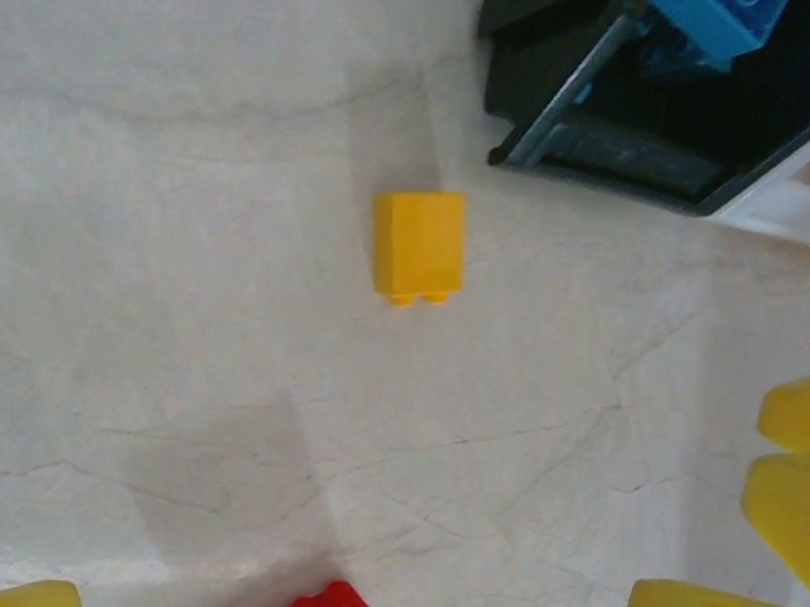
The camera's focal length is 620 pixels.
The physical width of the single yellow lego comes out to 4 cm.
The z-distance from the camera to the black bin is 24 cm.
